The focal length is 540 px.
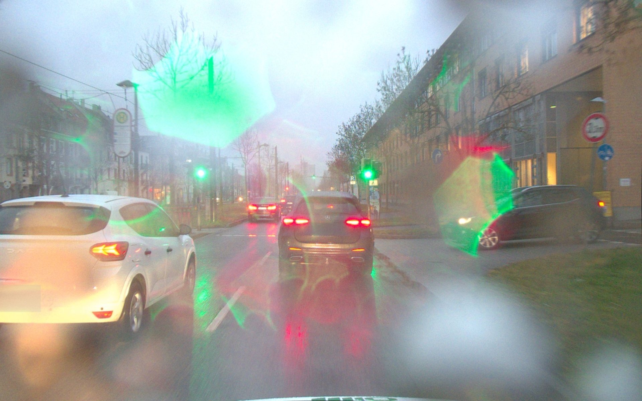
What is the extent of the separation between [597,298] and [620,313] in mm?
644

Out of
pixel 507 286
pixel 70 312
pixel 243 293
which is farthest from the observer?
pixel 243 293

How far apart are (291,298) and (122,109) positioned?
9.45 metres

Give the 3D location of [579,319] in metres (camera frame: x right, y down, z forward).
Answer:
(2.82, 1.29, 6.00)

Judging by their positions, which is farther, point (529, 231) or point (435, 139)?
point (435, 139)

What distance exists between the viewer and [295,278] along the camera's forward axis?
9.58m

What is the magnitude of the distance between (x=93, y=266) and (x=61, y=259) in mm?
266

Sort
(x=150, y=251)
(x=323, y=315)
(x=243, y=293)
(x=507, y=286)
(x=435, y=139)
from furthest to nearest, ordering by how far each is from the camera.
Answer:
(x=435, y=139), (x=323, y=315), (x=243, y=293), (x=507, y=286), (x=150, y=251)

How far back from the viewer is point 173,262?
275 inches

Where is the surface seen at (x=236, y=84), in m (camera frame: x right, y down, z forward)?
(-3.81, -4.57, 22.94)

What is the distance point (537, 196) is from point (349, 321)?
5236 millimetres

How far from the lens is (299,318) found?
9471mm

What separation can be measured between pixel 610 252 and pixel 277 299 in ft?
21.4

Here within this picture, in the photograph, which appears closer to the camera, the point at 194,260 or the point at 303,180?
the point at 194,260

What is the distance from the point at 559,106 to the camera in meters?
11.4

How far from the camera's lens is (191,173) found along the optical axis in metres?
24.4

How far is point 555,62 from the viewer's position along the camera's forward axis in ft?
37.0

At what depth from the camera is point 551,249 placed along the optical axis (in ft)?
43.2

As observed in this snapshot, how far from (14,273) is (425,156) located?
1623 cm

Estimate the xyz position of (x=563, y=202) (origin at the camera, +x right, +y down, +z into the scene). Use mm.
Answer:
(4996, 98, 11370)

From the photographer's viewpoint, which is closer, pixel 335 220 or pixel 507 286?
pixel 507 286

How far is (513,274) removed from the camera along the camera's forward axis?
881 centimetres

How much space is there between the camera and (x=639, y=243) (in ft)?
35.6
